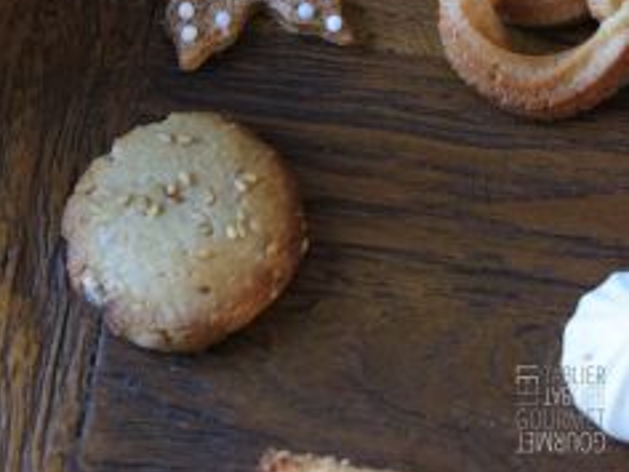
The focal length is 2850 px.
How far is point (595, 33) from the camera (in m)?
0.627
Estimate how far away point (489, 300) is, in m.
0.610
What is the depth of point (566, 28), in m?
0.638
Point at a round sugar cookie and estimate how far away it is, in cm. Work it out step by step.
Location: (185, 233)
Endpoints: (91, 302), (281, 161)
Size in pixels = √((281 - 91)² + (302 - 161)²) = 237 px
Actual size ≈ 5.0 cm
Depth = focal length · actual size / size in pixels = 2850 · 5.0 / 237 = 60.1 cm
